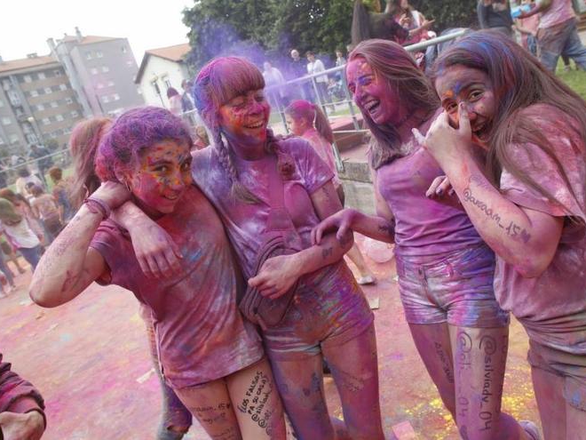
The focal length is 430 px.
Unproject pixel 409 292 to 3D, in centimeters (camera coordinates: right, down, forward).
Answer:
(57, 36, 210)

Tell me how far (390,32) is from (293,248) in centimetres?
415

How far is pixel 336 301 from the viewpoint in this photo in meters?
2.03

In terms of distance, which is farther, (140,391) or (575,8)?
(575,8)

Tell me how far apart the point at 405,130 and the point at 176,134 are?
1084mm

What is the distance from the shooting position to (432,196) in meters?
1.71

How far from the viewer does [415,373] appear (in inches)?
135

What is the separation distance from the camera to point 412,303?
82.3 inches

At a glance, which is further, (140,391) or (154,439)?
(140,391)

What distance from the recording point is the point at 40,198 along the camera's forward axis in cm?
969

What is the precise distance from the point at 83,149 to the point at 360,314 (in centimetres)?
167

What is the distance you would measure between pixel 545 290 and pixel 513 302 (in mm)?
146

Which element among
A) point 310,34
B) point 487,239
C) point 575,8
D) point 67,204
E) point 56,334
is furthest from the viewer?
point 310,34

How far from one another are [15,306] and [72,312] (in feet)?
7.36

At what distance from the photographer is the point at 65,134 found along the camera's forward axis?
73.3 m

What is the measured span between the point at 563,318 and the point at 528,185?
1.72ft

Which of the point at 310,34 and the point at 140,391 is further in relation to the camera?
the point at 310,34

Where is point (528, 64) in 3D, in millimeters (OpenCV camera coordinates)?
(813, -536, 1481)

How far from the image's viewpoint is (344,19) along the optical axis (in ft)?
71.5

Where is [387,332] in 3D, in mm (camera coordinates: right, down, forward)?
(902, 1074, 4094)

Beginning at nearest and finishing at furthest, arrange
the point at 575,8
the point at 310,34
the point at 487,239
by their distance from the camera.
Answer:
the point at 487,239, the point at 575,8, the point at 310,34

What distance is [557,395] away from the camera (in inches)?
64.4

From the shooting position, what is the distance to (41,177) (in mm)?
15978
